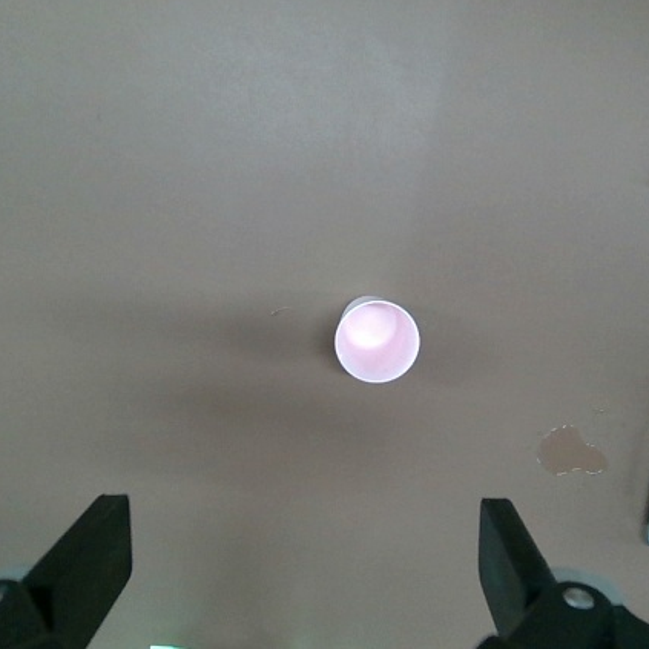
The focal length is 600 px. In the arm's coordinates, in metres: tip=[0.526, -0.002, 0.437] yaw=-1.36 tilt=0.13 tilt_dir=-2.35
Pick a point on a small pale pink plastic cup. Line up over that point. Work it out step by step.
Small pale pink plastic cup: pixel (376, 341)
Going straight down, the gripper lands at: (302, 263)
Gap right in the picture: about 0.073 m
Gap up in the picture: about -0.081 m
Picture right, in the arm's axes = (cos(yaw), sin(yaw)) = (cos(-1.36), sin(-1.36)) = (0.209, -0.978)
Picture up, in the arm's axes = (-sin(yaw), cos(yaw)) = (0.978, 0.209)
Move = gap right * picture right + gap up * picture up = 0.073 * (0.209, -0.978) + (-0.081) * (0.978, 0.209) = (-0.064, -0.088) m
Goal = tip + move = (0.526, -0.002) + (-0.064, -0.088) = (0.462, -0.090) m
Distance to move = sqrt((-0.064)^2 + (-0.088)^2) = 0.109 m
Lined up to begin with (within 0.02 m)? 0.109 >= 0.02, so no
